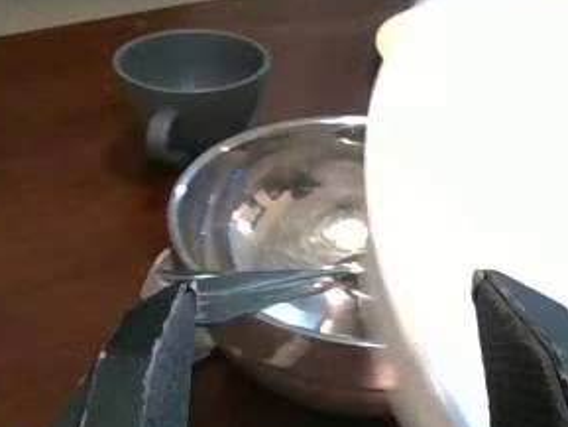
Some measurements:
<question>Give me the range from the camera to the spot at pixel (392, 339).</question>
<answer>About 16.3 centimeters.</answer>
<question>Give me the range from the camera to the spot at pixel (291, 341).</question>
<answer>About 28.7 centimeters.</answer>
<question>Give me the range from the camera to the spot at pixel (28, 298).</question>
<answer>About 39.1 centimeters.</answer>
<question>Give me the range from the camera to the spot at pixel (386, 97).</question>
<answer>About 20.1 centimeters.</answer>
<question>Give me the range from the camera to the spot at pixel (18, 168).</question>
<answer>About 49.0 centimeters.</answer>
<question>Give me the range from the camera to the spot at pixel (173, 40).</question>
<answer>About 52.0 centimeters.</answer>
